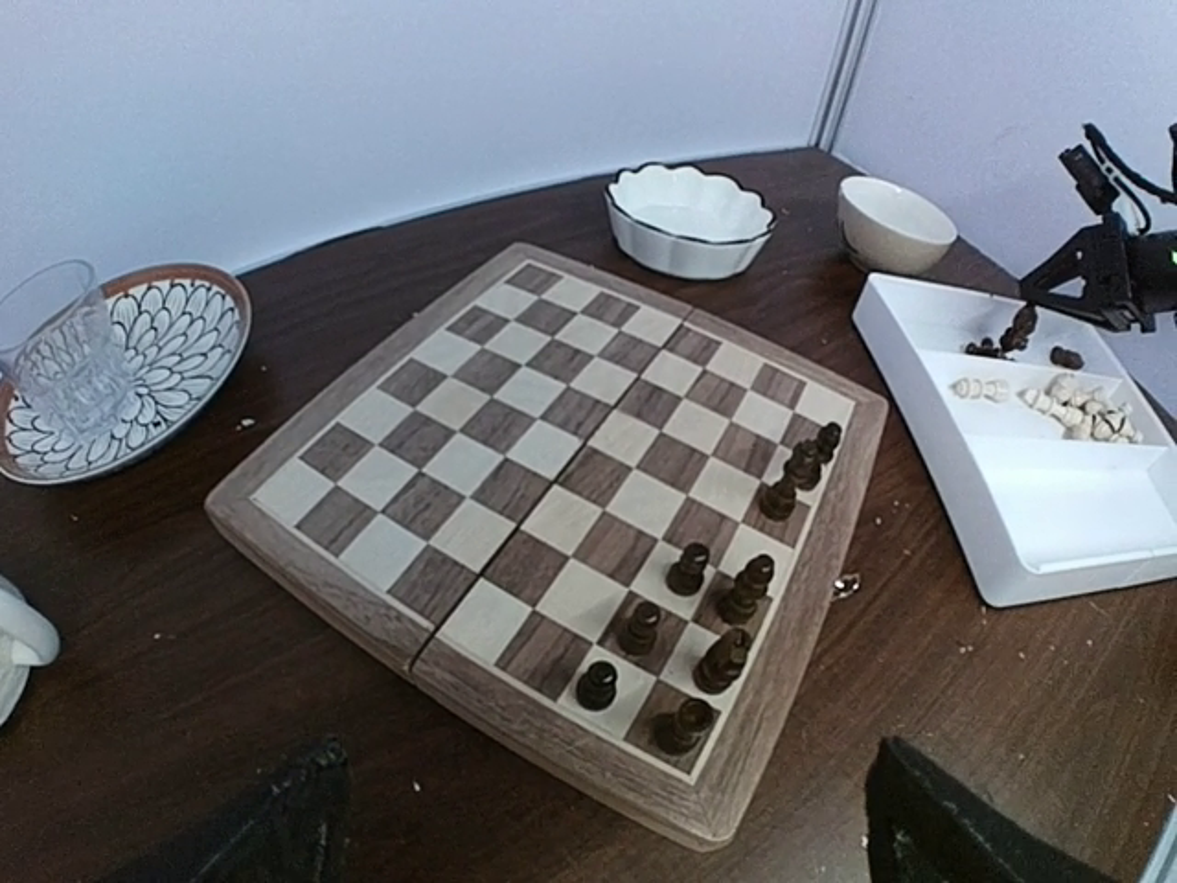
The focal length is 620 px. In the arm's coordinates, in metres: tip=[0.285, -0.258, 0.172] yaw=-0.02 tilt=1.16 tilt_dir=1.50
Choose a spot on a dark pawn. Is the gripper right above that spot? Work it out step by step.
Dark pawn: at (598, 681)
Spot straight below the gripper: (569, 858)
Offset right in the picture ≈ 0.007 m
Offset up in the picture ≈ 0.060 m
Picture right, in the arm's axes = (cos(yaw), sin(yaw)) = (cos(-0.02), sin(-0.02)) = (1.000, -0.020)
Picture up, in the arm's axes = (-sin(yaw), cos(yaw)) = (0.020, 1.000)
Move = offset right * picture right + offset up * picture up = 0.007 * (1.000, -0.020) + 0.060 * (0.020, 1.000) = (0.008, 0.060) m
Goal = tip + move = (0.285, -0.258) + (0.008, 0.060) = (0.293, -0.198) m
Distance to move = sqrt(0.008^2 + 0.060^2) = 0.061 m
Lined up (within 0.02 m)? 0.061 >= 0.02, so no
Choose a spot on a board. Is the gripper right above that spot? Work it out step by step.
Board: at (475, 504)
Spot straight below the gripper: (569, 858)
Offset right in the picture ≈ -0.051 m
Offset up in the picture ≈ 0.152 m
Picture right, in the arm's axes = (cos(yaw), sin(yaw)) = (cos(-0.02), sin(-0.02)) = (1.000, -0.020)
Picture up, in the arm's axes = (-sin(yaw), cos(yaw)) = (0.020, 1.000)
Move = offset right * picture right + offset up * picture up = -0.051 * (1.000, -0.020) + 0.152 * (0.020, 1.000) = (-0.048, 0.153) m
Goal = tip + move = (0.285, -0.258) + (-0.048, 0.153) = (0.237, -0.105) m
Distance to move = sqrt((-0.048)^2 + 0.153^2) = 0.160 m
Lined up (within 0.02 m)? 0.160 >= 0.02, so no
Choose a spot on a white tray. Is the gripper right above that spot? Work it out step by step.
White tray: at (1056, 516)
Spot straight below the gripper: (569, 858)
Offset right in the picture ≈ 0.326 m
Offset up in the picture ≈ 0.184 m
Picture right, in the arm's axes = (cos(yaw), sin(yaw)) = (cos(-0.02), sin(-0.02)) = (1.000, -0.020)
Picture up, in the arm's axes = (-sin(yaw), cos(yaw)) = (0.020, 1.000)
Move = offset right * picture right + offset up * picture up = 0.326 * (1.000, -0.020) + 0.184 * (0.020, 1.000) = (0.330, 0.177) m
Goal = tip + move = (0.285, -0.258) + (0.330, 0.177) = (0.615, -0.081) m
Distance to move = sqrt(0.330^2 + 0.177^2) = 0.374 m
Lined up (within 0.02 m)? 0.374 >= 0.02, so no
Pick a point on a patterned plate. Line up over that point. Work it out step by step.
Patterned plate: at (181, 317)
Spot straight below the gripper: (569, 858)
Offset right in the picture ≈ -0.300 m
Offset up in the picture ≈ 0.301 m
Picture right, in the arm's axes = (cos(yaw), sin(yaw)) = (cos(-0.02), sin(-0.02)) = (1.000, -0.020)
Picture up, in the arm's axes = (-sin(yaw), cos(yaw)) = (0.020, 1.000)
Move = offset right * picture right + offset up * picture up = -0.300 * (1.000, -0.020) + 0.301 * (0.020, 1.000) = (-0.294, 0.307) m
Goal = tip + move = (0.285, -0.258) + (-0.294, 0.307) = (-0.009, 0.049) m
Distance to move = sqrt((-0.294)^2 + 0.307^2) = 0.425 m
Lined up already (within 0.02 m)? 0.425 >= 0.02, so no
